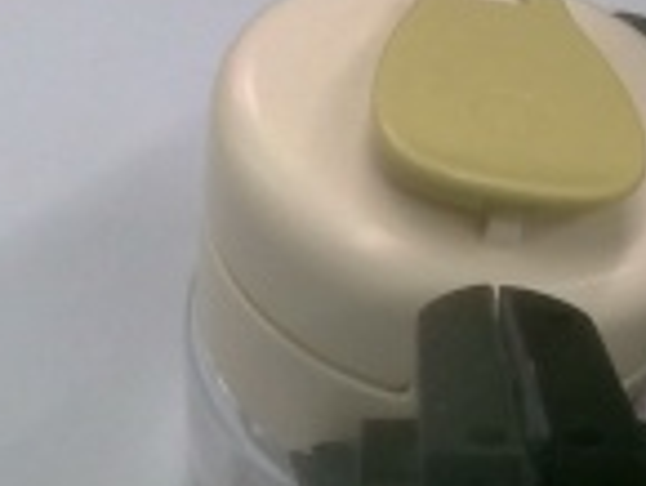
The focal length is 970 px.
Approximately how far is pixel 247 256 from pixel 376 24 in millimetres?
41

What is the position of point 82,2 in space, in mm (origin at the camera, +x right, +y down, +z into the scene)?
(-81, -82, 343)

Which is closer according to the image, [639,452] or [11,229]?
[639,452]

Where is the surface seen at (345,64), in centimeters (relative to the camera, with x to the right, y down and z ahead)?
(0.3, -2.5, 13.8)

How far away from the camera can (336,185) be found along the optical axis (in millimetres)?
123

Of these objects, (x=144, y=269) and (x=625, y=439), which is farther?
(x=144, y=269)

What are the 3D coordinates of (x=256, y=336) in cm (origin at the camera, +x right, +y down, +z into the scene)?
(-0.8, 1.2, 12.4)

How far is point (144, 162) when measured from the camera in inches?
11.46

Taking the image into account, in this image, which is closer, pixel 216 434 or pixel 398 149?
pixel 398 149

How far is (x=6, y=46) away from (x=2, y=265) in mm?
95

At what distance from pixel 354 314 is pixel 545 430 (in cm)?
4.2

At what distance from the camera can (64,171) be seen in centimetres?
28.5

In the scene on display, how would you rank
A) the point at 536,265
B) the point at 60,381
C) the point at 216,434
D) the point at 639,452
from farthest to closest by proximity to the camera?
the point at 60,381
the point at 216,434
the point at 536,265
the point at 639,452

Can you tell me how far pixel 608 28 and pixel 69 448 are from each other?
150mm

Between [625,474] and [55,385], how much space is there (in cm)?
18.3

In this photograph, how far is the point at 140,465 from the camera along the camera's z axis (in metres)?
0.222

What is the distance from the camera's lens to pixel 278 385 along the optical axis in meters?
0.126

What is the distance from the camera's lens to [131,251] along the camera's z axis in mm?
267

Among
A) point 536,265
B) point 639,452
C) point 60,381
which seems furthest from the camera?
point 60,381

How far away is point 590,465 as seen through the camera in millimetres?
76

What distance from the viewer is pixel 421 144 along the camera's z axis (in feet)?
0.365

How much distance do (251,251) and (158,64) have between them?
20.7 cm

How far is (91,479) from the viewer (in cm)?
21.9
